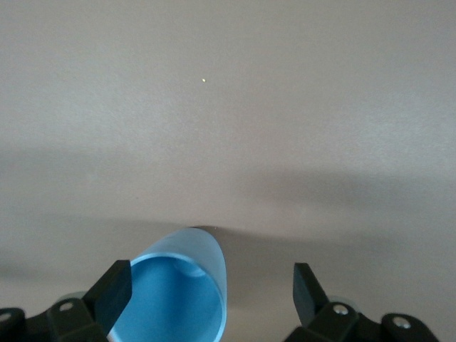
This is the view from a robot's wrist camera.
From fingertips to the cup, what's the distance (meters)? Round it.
From the fingertips, the distance to the cup comes to 0.09m.

